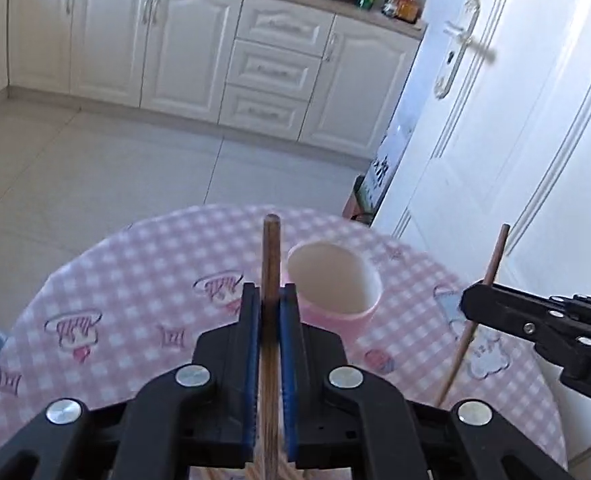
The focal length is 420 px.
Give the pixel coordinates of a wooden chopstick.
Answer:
[270,256]

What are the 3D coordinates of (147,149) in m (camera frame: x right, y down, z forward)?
(-0.661, -0.400, 1.752)

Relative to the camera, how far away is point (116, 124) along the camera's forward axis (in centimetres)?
182.8

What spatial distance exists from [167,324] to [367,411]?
0.320 meters

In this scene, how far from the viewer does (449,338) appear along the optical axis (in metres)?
0.439

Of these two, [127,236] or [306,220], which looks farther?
[306,220]

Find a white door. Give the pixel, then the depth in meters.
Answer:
(570, 81), 0.506 meters

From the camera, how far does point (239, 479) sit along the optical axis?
27.5 cm

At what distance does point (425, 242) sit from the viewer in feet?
2.961

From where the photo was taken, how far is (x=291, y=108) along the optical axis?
1888 millimetres

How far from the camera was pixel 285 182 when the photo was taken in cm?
183.9

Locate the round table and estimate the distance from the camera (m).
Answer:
(132, 276), 0.389 m

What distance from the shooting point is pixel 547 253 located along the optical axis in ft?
1.861

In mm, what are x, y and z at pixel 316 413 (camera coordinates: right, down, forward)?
(4, 34, 77)

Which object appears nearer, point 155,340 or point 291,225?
point 155,340

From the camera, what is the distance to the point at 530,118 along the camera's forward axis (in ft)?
1.975

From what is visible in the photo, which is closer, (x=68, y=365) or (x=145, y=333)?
(x=68, y=365)

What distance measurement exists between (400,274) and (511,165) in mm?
334

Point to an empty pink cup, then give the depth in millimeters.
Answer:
[334, 293], 343 millimeters

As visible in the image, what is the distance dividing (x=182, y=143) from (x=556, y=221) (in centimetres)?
164.8

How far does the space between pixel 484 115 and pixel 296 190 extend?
115.2 cm
